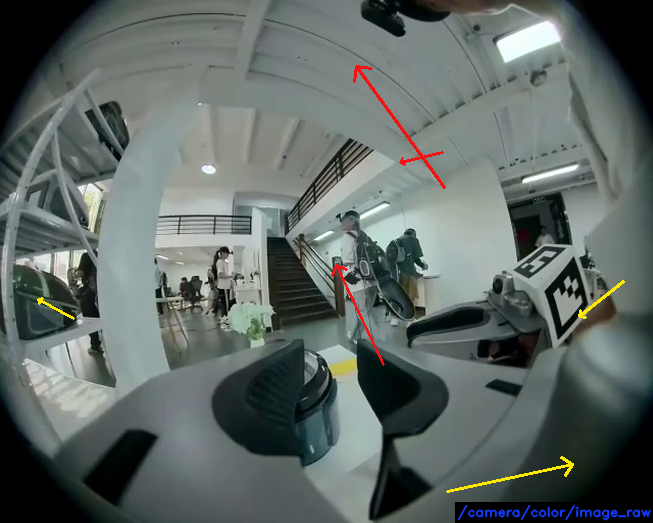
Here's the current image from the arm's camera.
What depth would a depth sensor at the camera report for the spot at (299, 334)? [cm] 233 cm
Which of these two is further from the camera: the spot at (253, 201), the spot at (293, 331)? the spot at (253, 201)
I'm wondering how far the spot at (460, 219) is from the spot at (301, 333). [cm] 333 cm
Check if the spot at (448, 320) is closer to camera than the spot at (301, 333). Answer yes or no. yes
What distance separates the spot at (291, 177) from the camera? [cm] 671 cm
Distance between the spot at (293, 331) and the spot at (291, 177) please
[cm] 686 cm
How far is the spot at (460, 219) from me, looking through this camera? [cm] 215 cm
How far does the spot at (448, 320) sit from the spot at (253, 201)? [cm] 793 cm
